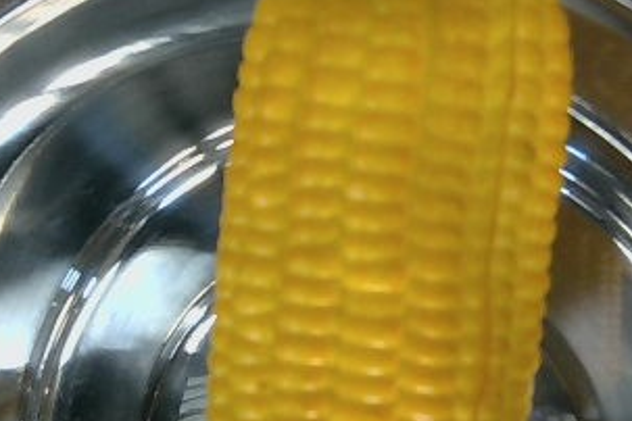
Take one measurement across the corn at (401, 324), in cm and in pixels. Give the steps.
Real span: about 5.2 cm
Opposite edges: (218, 304), (539, 340)
Span in pixels = sqrt((539 - 218)^2 + (340 - 304)^2) = 323 px
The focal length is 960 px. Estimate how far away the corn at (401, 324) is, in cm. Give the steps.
Depth = focal length * real span / span in pixels = 960 * 5.2 / 323 = 15.5 cm
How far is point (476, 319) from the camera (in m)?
0.154
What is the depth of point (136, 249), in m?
0.272
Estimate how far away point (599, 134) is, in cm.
18.6
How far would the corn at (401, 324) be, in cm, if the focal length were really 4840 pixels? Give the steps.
Depth = focal length * real span / span in pixels = 4840 * 5.2 / 323 = 77.9 cm
